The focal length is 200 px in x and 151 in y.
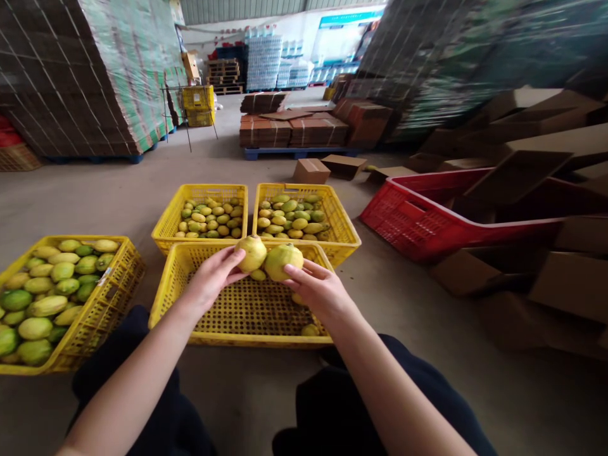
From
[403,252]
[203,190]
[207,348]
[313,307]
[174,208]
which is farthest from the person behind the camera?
[403,252]

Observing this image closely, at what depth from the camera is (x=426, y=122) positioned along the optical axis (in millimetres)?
2256

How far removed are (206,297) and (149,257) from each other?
2.628ft

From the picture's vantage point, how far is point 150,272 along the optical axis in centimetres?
73.2

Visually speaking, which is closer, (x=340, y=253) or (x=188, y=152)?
(x=340, y=253)

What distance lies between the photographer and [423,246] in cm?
117.8

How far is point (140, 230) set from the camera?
0.88 meters

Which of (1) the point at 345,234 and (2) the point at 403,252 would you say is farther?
(2) the point at 403,252

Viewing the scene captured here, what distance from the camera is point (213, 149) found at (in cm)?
186.5

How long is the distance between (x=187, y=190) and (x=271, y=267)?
849 millimetres

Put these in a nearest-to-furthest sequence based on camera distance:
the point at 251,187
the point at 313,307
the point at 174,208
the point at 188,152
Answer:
the point at 313,307
the point at 174,208
the point at 251,187
the point at 188,152

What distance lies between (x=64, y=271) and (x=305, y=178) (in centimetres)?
138.7

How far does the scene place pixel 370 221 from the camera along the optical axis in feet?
4.42

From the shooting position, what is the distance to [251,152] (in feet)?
5.56

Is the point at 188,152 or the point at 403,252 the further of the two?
the point at 188,152

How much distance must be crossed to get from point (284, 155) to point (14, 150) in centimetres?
247.2

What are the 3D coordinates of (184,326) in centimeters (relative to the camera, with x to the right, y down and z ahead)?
(-13.9, 16.8, 22.2)

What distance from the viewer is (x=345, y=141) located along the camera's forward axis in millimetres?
1942

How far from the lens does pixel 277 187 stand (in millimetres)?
1052

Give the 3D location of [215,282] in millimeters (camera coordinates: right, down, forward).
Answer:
(-108, 97, 246)

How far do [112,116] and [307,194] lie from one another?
62.80 inches

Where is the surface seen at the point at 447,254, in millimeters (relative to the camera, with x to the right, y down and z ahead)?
(519, 139, 1141)

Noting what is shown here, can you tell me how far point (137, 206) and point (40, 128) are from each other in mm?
1310
